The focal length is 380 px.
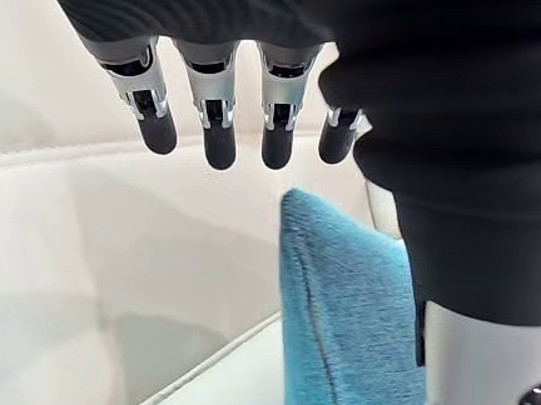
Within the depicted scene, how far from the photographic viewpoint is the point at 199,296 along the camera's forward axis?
0.292 meters

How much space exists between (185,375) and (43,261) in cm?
12.3

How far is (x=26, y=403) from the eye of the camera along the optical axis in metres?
0.218

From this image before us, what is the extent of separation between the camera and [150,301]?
26.6 cm

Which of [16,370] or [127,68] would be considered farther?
[16,370]

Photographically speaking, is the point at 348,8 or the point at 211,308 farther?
the point at 211,308

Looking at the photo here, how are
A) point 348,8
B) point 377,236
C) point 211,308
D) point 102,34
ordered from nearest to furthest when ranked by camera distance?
point 348,8 → point 102,34 → point 377,236 → point 211,308

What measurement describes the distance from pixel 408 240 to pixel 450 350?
0.022 m

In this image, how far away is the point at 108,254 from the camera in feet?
0.826

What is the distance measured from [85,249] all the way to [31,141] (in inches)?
2.75

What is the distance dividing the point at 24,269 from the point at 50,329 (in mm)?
38

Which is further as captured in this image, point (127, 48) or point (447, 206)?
point (127, 48)

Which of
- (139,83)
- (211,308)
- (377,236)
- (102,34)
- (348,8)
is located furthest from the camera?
(211,308)

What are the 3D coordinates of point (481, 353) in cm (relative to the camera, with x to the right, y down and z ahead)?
(3.6, 2.6, 6.3)

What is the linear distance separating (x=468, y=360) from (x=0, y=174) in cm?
24.7

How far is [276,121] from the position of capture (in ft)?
0.558

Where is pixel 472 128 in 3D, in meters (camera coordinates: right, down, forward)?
(0.028, -0.010, 0.051)

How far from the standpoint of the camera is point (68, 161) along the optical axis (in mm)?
243

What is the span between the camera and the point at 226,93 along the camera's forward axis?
16.2cm

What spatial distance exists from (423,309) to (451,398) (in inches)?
0.70

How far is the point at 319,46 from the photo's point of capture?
12.7 cm

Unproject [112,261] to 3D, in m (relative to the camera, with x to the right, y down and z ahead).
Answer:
(-0.103, 0.039, 0.253)

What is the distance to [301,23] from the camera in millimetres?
78
